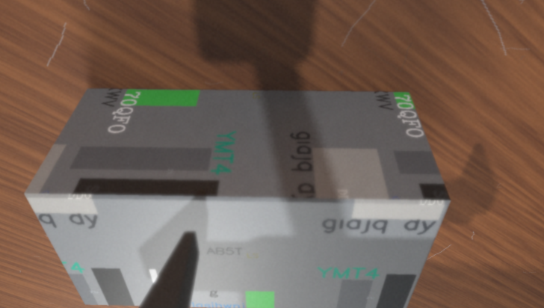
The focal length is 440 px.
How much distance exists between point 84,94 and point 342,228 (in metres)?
0.100

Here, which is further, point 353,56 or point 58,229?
point 353,56

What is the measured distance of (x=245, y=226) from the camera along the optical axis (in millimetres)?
124

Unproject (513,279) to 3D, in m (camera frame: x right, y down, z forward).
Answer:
(0.128, 0.066, 0.232)

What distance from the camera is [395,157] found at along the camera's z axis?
0.423 feet

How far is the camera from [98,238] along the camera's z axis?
129 mm

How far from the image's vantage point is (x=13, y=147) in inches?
6.96

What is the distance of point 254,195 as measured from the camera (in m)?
0.117

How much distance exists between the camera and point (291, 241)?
12.8cm

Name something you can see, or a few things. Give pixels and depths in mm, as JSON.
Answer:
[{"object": "box", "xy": [246, 195], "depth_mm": 117}]

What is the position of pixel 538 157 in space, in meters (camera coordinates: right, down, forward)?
(0.106, 0.001, 0.175)

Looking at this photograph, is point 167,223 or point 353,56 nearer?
point 167,223

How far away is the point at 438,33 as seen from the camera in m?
0.141

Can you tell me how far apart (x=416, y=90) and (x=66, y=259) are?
0.426ft

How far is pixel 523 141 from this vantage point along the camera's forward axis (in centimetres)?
17.0

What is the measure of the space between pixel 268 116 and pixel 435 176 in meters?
0.054

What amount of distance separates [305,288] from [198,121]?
0.066 m
